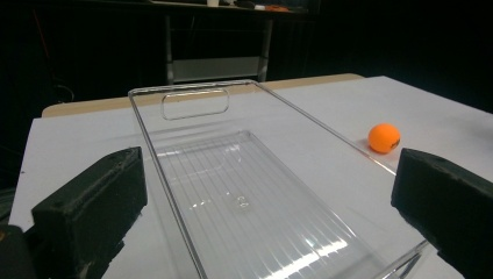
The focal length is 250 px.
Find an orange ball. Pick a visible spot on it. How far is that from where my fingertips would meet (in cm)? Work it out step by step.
Where the fingertips would meet: pixel (268, 156), depth ≈ 11.4 cm
Orange ball: pixel (384, 135), depth ≈ 34.4 cm
Forward = object depth - fingertip depth = 34.4 - 11.4 = 23.0 cm
Right of the fingertips ≈ 17.9 cm
Down from the fingertips ≈ -1.3 cm
Total distance = √(forward² + right² + down²) = √(23.0² + 17.9² + (-1.3)²) = 29.2 cm
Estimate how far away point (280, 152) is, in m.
0.34
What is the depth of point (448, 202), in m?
0.07
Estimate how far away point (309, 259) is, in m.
0.21
